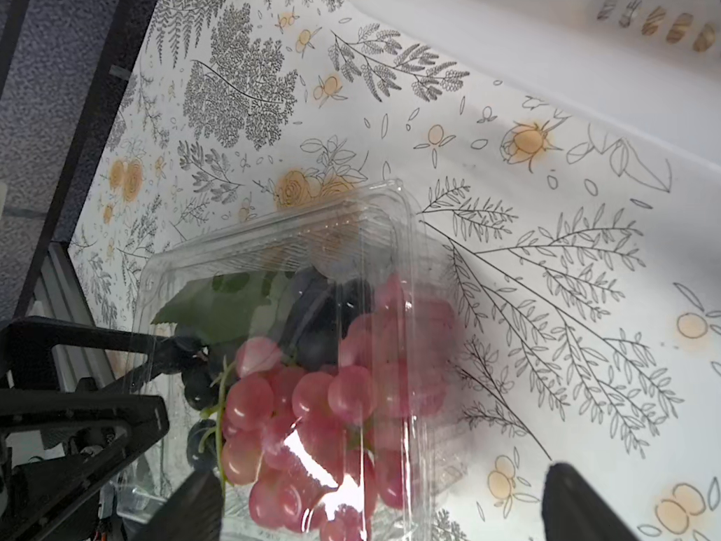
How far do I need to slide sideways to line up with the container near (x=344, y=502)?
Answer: Approximately 1.2 centimeters to the left.
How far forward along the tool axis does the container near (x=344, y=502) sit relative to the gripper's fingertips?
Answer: Approximately 4.4 centimeters.
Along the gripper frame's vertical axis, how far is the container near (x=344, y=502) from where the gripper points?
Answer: Moving 6.7 centimeters down aligns it.
